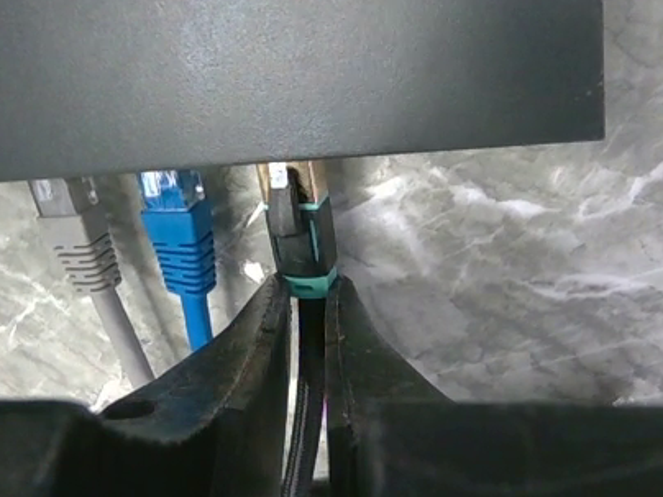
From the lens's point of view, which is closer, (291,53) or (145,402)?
(145,402)

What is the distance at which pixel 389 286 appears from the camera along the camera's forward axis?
150mm

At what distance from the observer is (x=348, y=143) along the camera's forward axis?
0.110 m

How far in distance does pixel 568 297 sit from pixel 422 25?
71 millimetres

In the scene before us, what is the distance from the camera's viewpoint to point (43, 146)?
5.01 inches

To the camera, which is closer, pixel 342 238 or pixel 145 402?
pixel 145 402

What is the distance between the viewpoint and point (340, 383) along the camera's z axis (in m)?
0.086

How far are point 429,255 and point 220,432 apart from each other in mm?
89

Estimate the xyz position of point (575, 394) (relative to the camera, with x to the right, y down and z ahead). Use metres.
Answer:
(0.056, 0.033, 0.149)

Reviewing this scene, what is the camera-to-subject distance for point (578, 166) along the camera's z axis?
12.5cm

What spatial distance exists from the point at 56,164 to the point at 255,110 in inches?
1.78

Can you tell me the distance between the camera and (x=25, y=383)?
20.6cm

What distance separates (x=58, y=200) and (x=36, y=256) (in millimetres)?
42

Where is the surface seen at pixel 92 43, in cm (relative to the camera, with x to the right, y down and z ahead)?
(-4.3, -3.7, 11.5)

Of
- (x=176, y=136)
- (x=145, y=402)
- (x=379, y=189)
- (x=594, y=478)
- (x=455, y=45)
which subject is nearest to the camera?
(x=594, y=478)

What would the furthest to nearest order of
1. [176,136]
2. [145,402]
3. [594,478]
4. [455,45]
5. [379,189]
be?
1. [379,189]
2. [176,136]
3. [455,45]
4. [145,402]
5. [594,478]

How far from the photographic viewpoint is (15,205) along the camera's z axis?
0.173 metres

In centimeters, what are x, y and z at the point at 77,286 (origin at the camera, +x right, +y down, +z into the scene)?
(-6.1, 0.9, 15.6)

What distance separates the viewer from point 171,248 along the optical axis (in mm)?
144

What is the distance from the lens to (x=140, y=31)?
112mm

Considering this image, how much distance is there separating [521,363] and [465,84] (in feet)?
0.247
